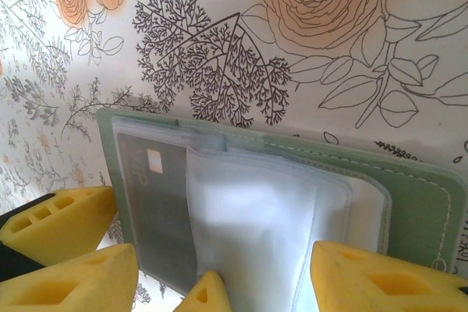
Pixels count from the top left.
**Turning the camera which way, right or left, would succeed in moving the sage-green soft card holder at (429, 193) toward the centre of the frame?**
Right.

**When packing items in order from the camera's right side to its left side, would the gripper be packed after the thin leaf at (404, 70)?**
Yes.

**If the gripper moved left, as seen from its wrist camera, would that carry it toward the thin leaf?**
No.

